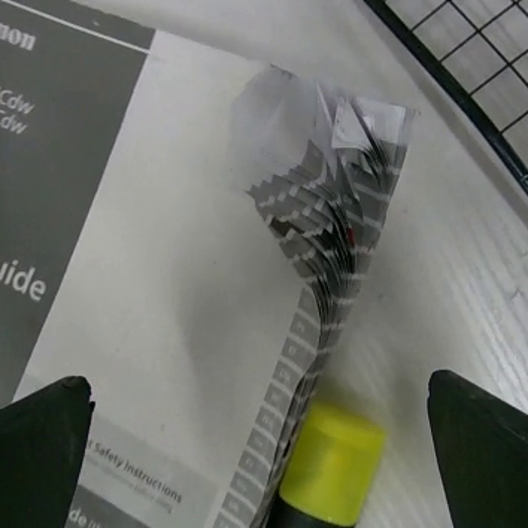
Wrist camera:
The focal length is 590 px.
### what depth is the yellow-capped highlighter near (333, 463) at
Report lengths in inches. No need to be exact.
around 7 inches

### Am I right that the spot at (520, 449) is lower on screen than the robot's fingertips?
yes

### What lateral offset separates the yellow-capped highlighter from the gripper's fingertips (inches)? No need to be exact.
right: 1 inch

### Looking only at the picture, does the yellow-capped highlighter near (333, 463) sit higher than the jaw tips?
no

